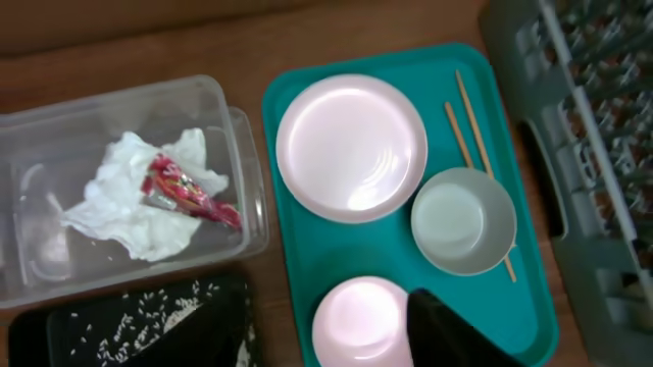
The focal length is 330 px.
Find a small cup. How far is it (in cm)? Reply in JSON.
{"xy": [463, 217], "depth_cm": 41.5}
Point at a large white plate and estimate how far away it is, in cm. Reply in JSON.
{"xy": [352, 151], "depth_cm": 42.9}
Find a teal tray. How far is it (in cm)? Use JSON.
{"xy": [337, 251], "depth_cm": 41.4}
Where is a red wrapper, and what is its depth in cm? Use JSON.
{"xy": [170, 189], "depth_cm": 37.0}
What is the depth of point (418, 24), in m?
0.458
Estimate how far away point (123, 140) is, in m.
0.405
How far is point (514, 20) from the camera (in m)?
0.393
